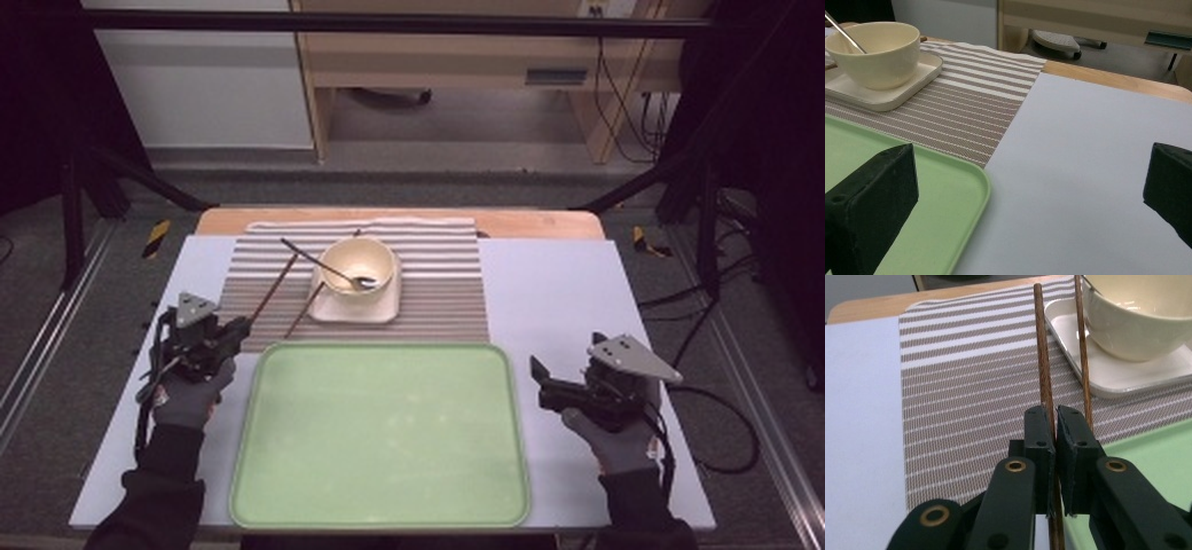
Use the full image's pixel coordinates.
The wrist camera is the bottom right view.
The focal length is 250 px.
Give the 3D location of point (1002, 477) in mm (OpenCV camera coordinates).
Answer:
(-2, 17, 65)

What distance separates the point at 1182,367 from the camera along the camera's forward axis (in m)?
0.236

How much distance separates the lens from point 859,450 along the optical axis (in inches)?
7.71

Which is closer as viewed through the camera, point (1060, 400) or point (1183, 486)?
point (1183, 486)

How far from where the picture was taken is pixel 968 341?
27.4cm

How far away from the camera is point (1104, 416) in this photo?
0.206m

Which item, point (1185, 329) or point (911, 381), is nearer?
point (1185, 329)

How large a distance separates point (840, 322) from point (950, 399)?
22.6 cm

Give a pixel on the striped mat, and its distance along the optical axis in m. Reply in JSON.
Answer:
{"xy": [972, 396], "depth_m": 0.226}

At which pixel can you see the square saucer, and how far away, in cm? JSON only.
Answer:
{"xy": [1139, 371], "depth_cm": 23.5}

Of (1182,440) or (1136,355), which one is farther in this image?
(1136,355)

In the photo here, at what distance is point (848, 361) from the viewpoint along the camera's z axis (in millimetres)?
260

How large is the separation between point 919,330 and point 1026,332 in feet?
0.395

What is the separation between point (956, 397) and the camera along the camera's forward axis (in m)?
0.226

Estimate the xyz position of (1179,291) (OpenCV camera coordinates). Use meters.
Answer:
(0.174, -0.123, 0.239)

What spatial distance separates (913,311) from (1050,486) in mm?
308

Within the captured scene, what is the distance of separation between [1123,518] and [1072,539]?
0.101 m

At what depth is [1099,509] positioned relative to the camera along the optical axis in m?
0.069

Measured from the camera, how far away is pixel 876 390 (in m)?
0.235
